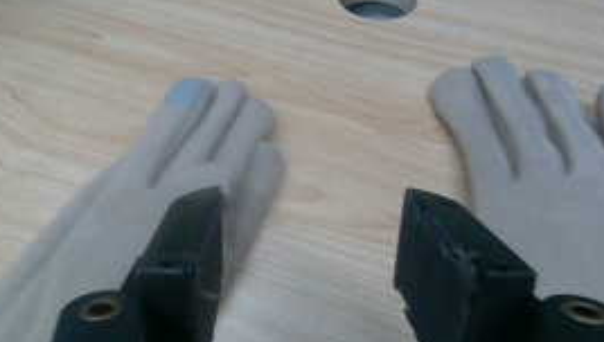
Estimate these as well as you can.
<question>What is the depth value of the surface at <366, 19>? A rough figure will do.</question>
<answer>0.31 meters.</answer>
<question>What is the depth value of the surface at <210, 10>? A rough figure will do.</question>
<answer>0.31 meters.</answer>
<question>What is the depth value of the surface at <172, 16>? A rough figure will do.</question>
<answer>0.31 meters.</answer>
